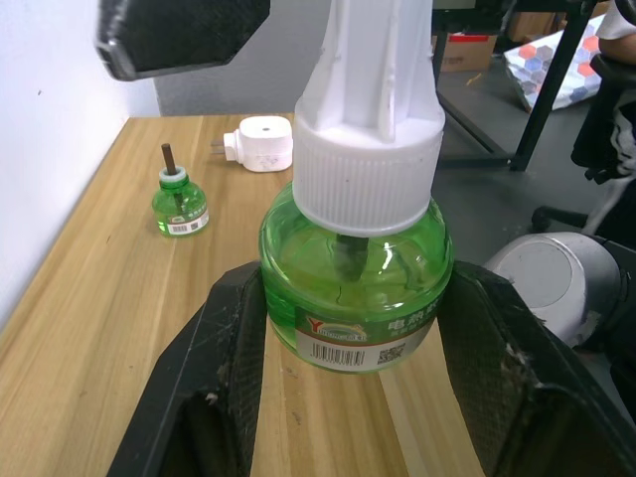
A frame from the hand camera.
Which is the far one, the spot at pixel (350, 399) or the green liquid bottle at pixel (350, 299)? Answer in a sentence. Of the pair the spot at pixel (350, 399) and the green liquid bottle at pixel (350, 299), the one farther out is the spot at pixel (350, 399).
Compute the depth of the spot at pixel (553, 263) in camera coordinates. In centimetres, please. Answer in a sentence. The camera is separated from the spot at pixel (553, 263) by 28.5cm.
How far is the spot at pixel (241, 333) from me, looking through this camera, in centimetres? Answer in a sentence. The camera sees the spot at pixel (241, 333) at a depth of 6.8cm.
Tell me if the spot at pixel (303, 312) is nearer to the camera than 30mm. No
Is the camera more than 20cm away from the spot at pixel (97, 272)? Yes
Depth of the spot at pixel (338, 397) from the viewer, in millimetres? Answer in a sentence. The spot at pixel (338, 397) is at a depth of 212mm.
